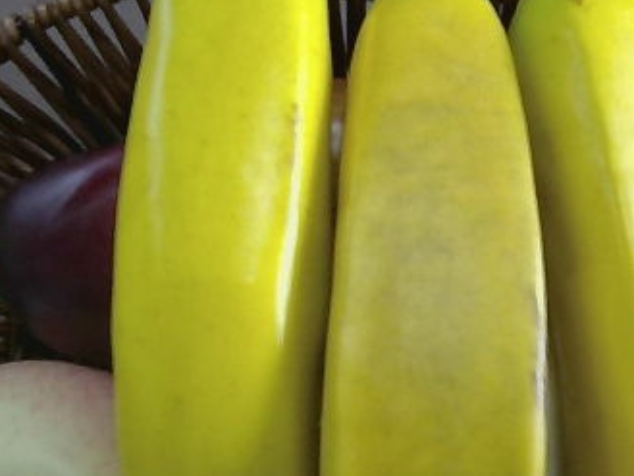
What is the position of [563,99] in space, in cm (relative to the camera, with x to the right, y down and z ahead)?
(4.6, -2.6, 16.2)

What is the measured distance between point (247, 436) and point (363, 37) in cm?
8.2

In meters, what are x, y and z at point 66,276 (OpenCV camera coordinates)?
(-0.057, 0.009, 0.205)

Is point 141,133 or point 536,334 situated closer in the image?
point 536,334

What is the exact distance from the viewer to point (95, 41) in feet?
0.76

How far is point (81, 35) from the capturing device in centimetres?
23.5

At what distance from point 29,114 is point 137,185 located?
0.09m

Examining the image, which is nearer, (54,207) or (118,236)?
(118,236)

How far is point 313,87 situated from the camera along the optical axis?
165 mm

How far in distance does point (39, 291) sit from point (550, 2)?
0.13 metres

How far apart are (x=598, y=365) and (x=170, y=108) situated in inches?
3.45

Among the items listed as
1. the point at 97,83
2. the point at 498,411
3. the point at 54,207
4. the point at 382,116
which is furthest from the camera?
the point at 97,83

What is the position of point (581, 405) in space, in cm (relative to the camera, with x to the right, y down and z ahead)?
(4.5, 2.9, 15.2)

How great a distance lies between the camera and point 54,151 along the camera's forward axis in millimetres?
247

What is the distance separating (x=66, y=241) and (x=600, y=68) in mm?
121

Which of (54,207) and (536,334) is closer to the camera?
(536,334)

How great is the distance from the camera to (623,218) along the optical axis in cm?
15.1

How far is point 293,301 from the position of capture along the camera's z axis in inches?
6.06

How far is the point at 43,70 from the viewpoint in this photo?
0.24m

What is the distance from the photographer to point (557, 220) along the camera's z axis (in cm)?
15.8

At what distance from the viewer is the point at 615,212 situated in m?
0.15

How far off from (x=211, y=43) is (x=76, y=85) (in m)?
0.09

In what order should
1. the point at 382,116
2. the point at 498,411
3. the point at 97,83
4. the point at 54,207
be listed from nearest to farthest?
the point at 498,411 < the point at 382,116 < the point at 54,207 < the point at 97,83
